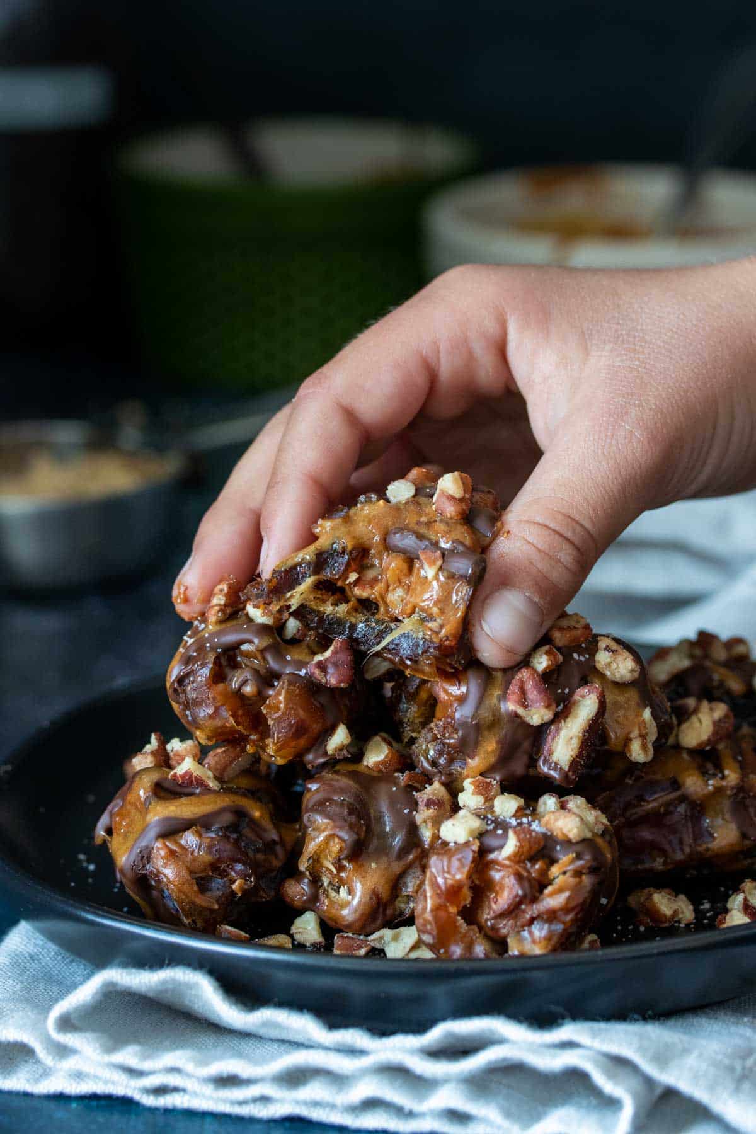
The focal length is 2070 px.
the chopped pecan piece @ (574, 736) distance to camera - 0.372 meters
the chocolate covered date @ (517, 877) distance to camera - 0.357 meters
the green blurred container distance to camera - 0.816 meters
